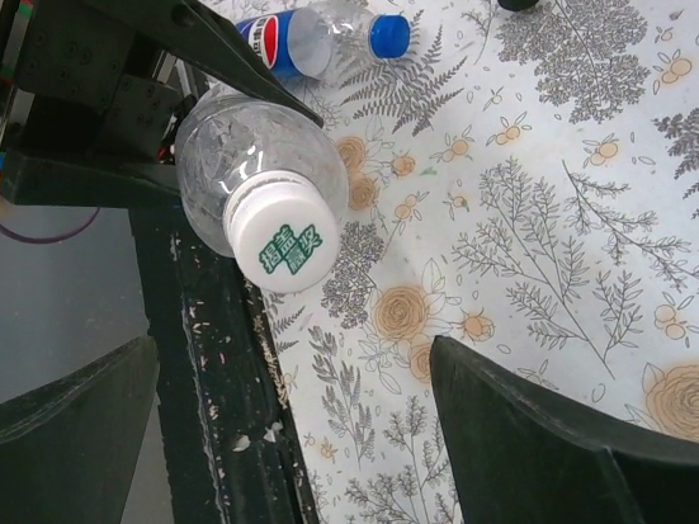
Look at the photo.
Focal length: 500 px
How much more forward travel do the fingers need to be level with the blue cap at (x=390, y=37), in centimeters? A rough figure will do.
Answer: 30 cm
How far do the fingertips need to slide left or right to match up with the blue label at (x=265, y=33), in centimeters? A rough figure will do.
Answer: 3 cm left
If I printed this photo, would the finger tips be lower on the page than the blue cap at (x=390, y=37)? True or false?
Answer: True
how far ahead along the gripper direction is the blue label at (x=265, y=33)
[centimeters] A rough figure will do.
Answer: 36 cm
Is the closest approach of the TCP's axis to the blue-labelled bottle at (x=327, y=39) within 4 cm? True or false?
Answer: False
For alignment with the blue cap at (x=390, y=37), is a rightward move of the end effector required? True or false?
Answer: True
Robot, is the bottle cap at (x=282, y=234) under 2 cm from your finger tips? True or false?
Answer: False
